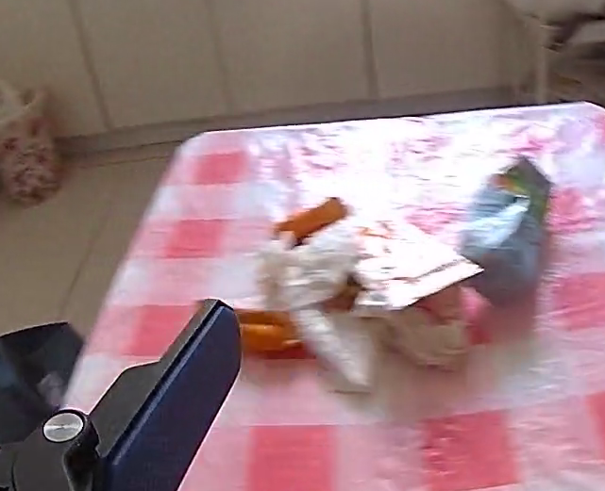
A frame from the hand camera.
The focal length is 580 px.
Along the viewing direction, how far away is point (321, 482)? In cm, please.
34.3
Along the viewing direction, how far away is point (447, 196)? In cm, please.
52.9
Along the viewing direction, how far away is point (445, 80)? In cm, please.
135.7
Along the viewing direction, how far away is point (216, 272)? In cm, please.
51.0
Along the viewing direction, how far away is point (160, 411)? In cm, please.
9.4
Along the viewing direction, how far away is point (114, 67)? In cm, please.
143.7
